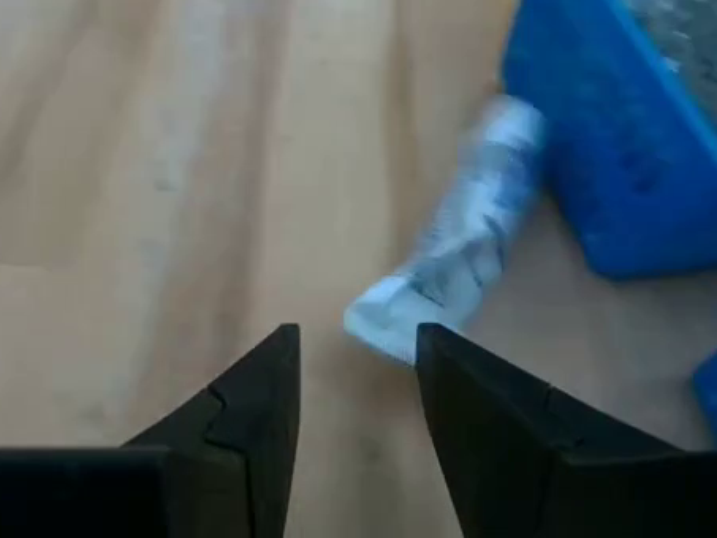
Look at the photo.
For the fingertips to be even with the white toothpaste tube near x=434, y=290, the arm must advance 2 cm.
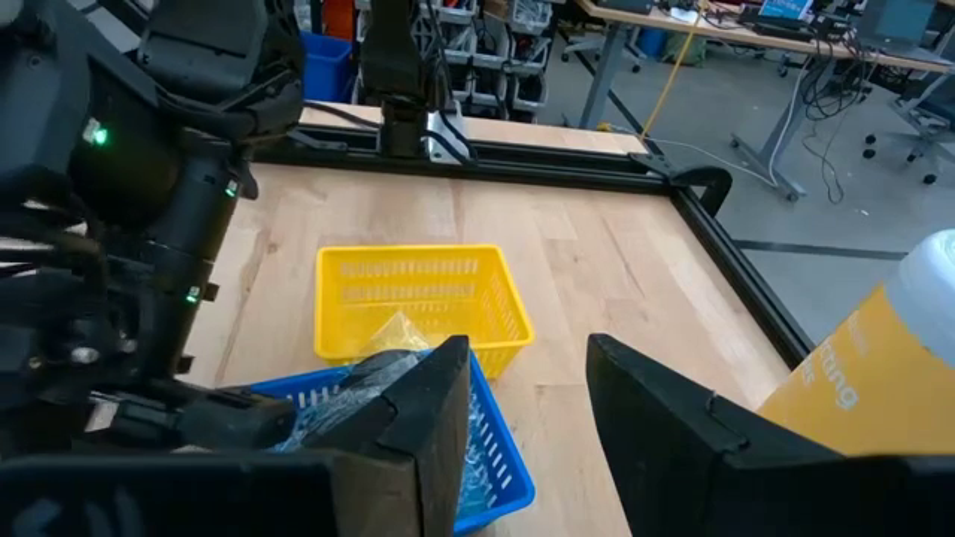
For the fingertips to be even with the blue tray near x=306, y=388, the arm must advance 15 cm.
